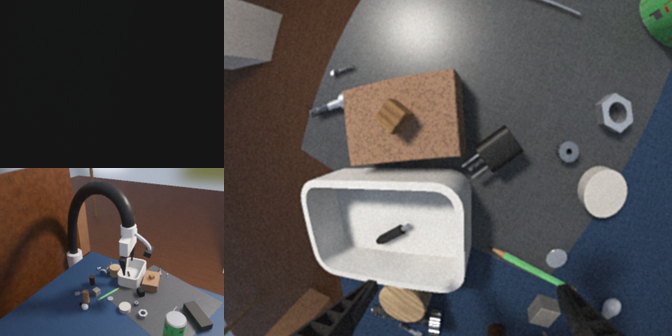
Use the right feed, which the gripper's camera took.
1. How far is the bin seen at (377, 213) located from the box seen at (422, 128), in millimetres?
118 mm
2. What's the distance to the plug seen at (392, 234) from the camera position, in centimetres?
23.7 cm
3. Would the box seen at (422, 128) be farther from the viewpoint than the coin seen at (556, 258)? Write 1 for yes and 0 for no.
0
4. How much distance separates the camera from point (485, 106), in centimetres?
20.9 cm
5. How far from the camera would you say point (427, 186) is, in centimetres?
17.4 cm
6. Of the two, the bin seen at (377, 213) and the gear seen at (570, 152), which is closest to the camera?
The gear
